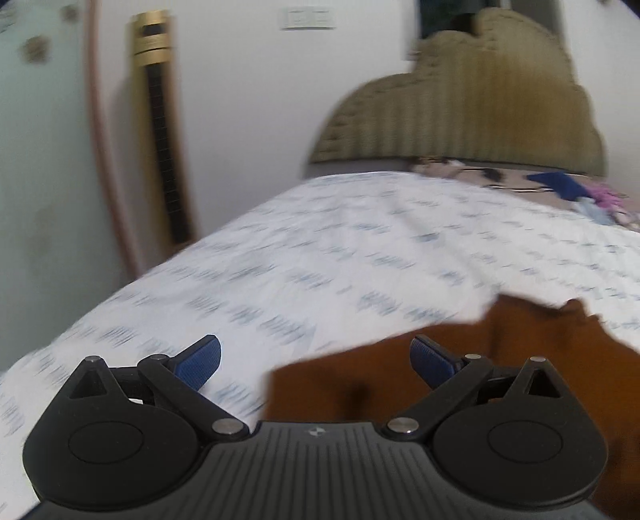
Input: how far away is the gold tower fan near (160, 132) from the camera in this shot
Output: The distance between the lens and the gold tower fan near (160, 132) is 25.6 inches.
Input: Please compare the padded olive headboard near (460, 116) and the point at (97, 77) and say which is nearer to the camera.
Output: Comparing the padded olive headboard near (460, 116) and the point at (97, 77), the smaller distance from the camera belongs to the point at (97, 77).
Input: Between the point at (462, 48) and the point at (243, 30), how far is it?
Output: The vector from the point at (243, 30) to the point at (462, 48) has a length of 32.0 inches.
